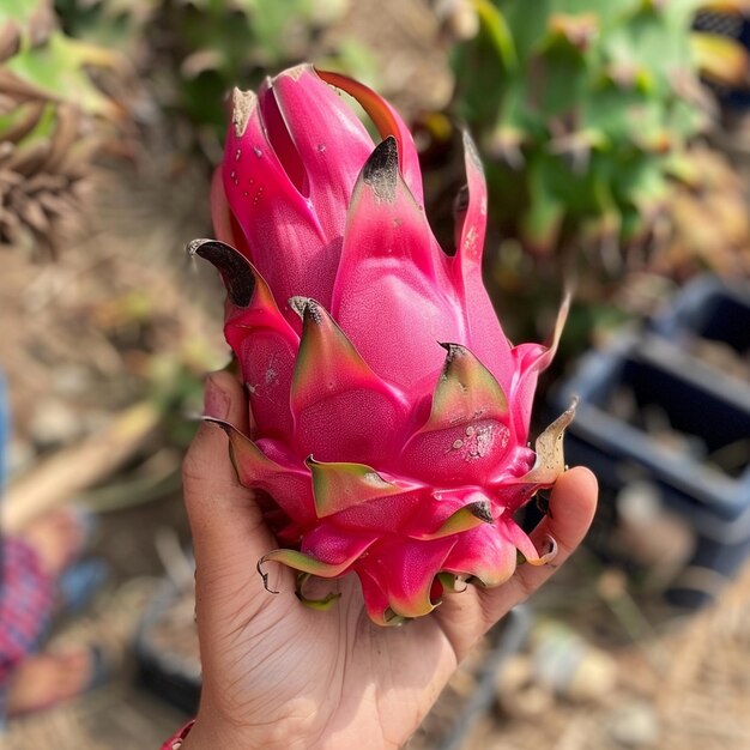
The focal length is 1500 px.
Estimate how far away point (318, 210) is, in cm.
43.7
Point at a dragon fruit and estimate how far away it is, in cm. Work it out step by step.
Pixel: (372, 354)
Edge pixels: (285, 76), (439, 603)
Size in the image = √((439 − 285)² + (603 − 76)²) = 549 px
Real size ≈ 15.5 cm
Depth = focal length × real size / size in the image = 1500 × 15.5 / 549 = 42.3 cm
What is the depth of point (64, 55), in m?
0.60
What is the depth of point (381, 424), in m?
0.42
